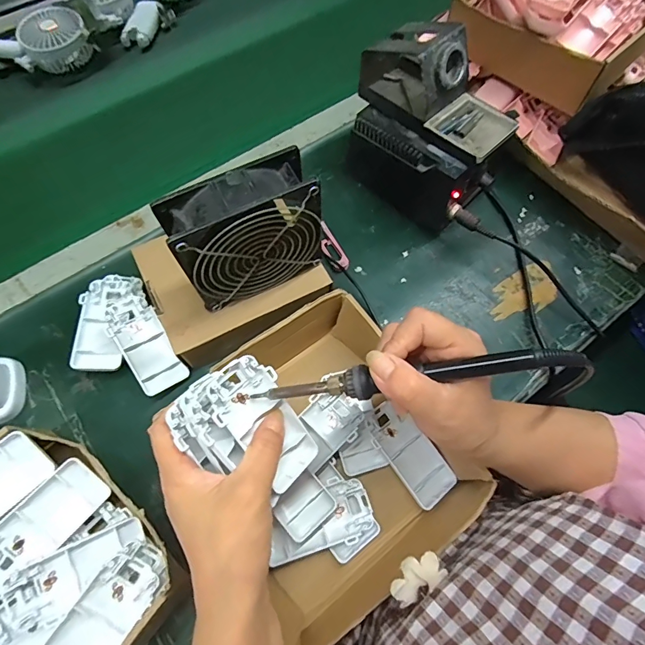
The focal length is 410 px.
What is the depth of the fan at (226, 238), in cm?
35.0
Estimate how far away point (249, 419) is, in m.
0.282
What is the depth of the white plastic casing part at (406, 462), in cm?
37.6
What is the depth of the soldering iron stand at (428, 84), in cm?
42.1
